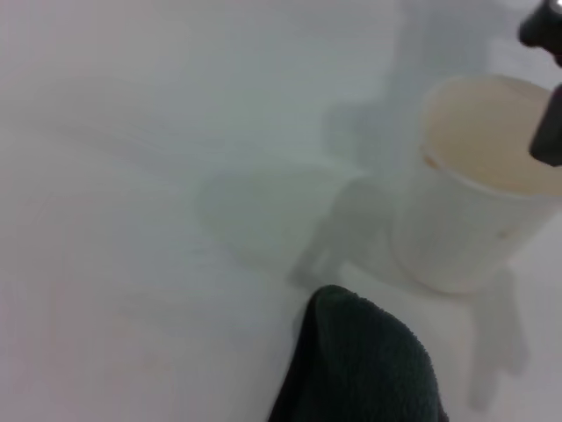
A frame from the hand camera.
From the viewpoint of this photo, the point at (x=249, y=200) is 28.0 centimeters away.
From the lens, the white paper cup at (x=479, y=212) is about 19.8 centimeters away.
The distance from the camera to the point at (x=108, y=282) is 24.4 centimeters.
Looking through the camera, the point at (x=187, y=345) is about 22.9 centimeters away.
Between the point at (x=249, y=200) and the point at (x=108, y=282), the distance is 8.2 centimeters.
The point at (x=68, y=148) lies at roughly 29.2 centimeters from the camera.
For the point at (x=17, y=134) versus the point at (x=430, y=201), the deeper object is the point at (x=17, y=134).
